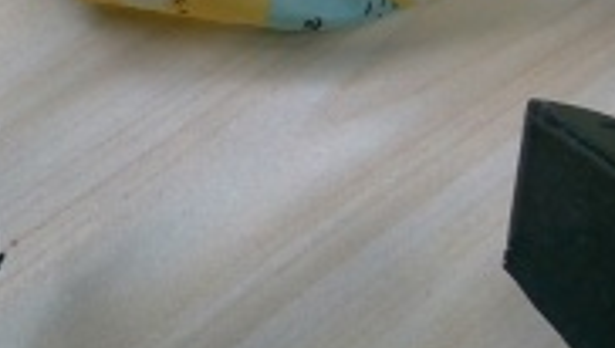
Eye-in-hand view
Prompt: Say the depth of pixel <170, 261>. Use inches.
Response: 5.0 in

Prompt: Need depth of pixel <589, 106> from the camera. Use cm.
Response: 14.5 cm

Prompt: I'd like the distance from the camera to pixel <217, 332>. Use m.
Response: 0.125 m

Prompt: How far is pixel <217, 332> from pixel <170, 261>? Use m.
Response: 0.014 m

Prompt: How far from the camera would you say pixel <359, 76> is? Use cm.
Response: 14.3 cm

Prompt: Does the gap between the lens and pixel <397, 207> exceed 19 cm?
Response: No

